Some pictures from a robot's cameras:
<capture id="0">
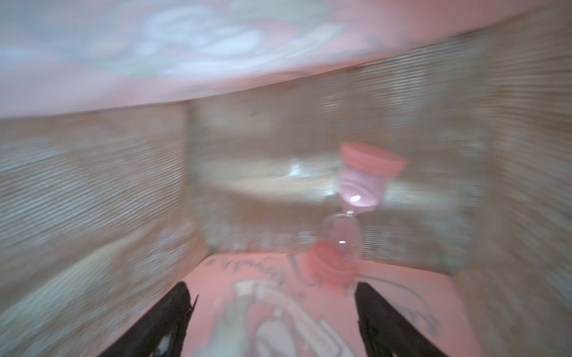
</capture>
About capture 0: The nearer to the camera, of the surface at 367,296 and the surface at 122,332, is the surface at 367,296.
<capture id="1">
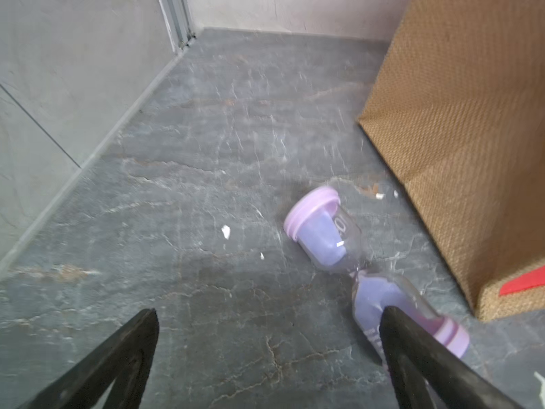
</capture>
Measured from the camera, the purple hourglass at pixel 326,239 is fifteen centimetres away.
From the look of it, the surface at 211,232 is eighteen centimetres from the camera.
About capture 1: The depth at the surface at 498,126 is fourteen centimetres.
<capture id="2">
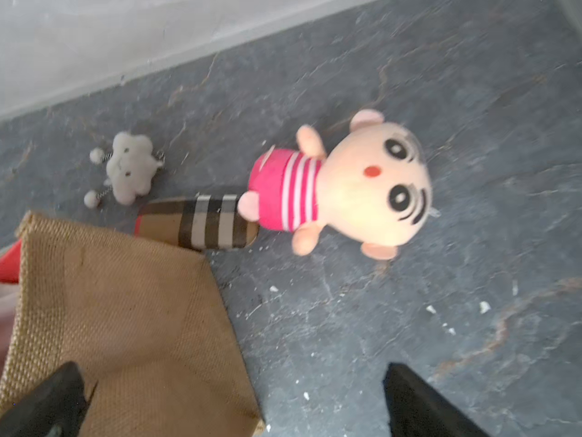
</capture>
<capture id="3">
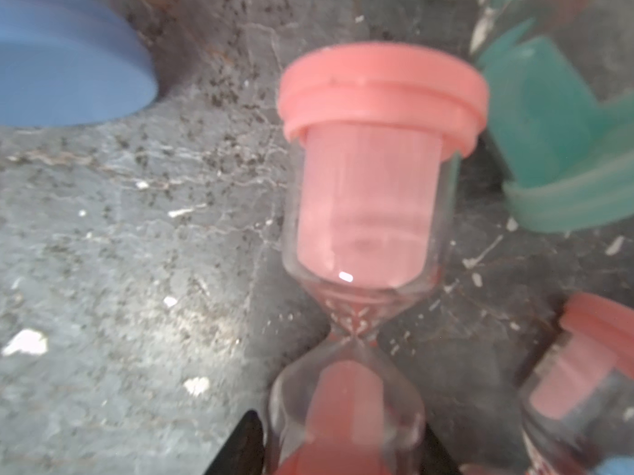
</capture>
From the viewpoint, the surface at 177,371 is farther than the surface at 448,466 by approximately four centimetres.
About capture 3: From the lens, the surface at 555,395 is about nine centimetres away.
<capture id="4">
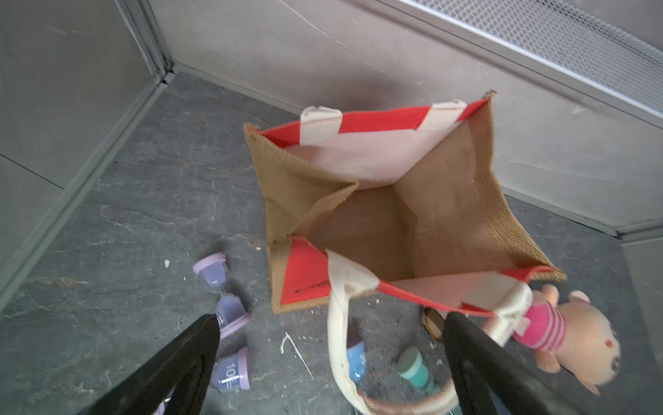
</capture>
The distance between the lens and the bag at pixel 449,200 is twenty-nine centimetres.
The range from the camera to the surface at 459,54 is thirty-five centimetres.
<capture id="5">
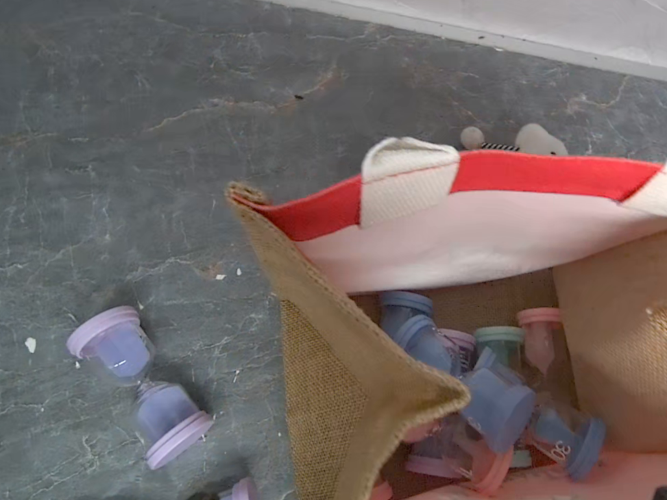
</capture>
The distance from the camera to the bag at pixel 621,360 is twenty-three centimetres.
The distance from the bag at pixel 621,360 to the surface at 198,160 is thirty-seven centimetres.
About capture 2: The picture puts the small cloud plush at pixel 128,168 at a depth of thirty-seven centimetres.
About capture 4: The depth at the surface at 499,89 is thirty-eight centimetres.
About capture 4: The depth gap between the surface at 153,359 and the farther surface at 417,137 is twenty centimetres.
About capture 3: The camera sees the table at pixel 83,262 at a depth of ten centimetres.
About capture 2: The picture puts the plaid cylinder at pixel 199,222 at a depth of thirty-five centimetres.
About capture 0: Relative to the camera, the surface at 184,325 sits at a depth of nine centimetres.
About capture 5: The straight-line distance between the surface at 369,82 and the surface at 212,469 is thirty-five centimetres.
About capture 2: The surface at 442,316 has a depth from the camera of thirty-five centimetres.
